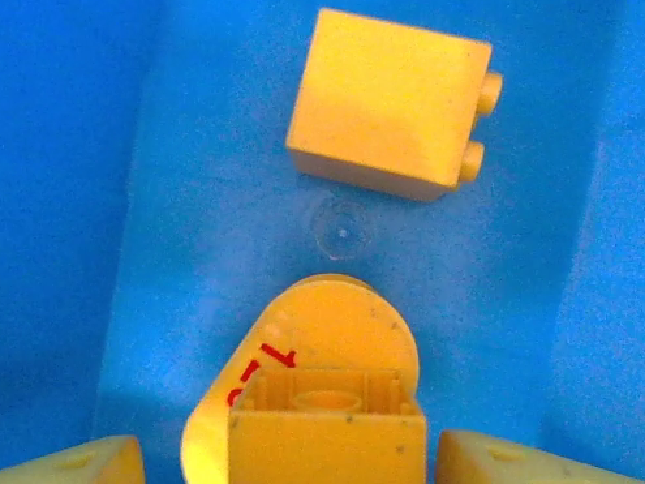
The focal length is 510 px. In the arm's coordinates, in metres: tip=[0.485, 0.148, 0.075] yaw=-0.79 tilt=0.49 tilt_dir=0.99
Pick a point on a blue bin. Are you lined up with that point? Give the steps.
Blue bin: pixel (90, 209)
Going straight down, the gripper lands at: (290, 458)
Offset right in the picture ≈ -0.054 m
Offset up in the picture ≈ 0.052 m
Picture right, in the arm's axes = (cos(yaw), sin(yaw)) = (cos(-0.79), sin(-0.79)) = (0.704, -0.710)
Picture up, in the arm's axes = (-sin(yaw), cos(yaw)) = (0.710, 0.704)
Move = offset right * picture right + offset up * picture up = -0.054 * (0.704, -0.710) + 0.052 * (0.710, 0.704) = (-0.001, 0.075) m
New position = tip + move = (0.485, 0.148) + (-0.001, 0.075) = (0.484, 0.223) m
Distance to move = sqrt((-0.001)^2 + 0.075^2) = 0.075 m
Lined up (within 0.02 m)? 0.075 >= 0.02, so no
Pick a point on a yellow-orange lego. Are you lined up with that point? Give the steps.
Yellow-orange lego: pixel (394, 95)
Going straight down, the gripper lands at: (290, 458)
Offset right in the picture ≈ 0.022 m
Offset up in the picture ≈ 0.073 m
Picture right, in the arm's axes = (cos(yaw), sin(yaw)) = (cos(-0.79), sin(-0.79)) = (0.704, -0.710)
Picture up, in the arm's axes = (-sin(yaw), cos(yaw)) = (0.710, 0.704)
Move = offset right * picture right + offset up * picture up = 0.022 * (0.704, -0.710) + 0.073 * (0.710, 0.704) = (0.067, 0.036) m
New position = tip + move = (0.485, 0.148) + (0.067, 0.036) = (0.552, 0.184) m
Distance to move = sqrt(0.067^2 + 0.036^2) = 0.076 m
Lined up (within 0.02 m)? 0.076 >= 0.02, so no
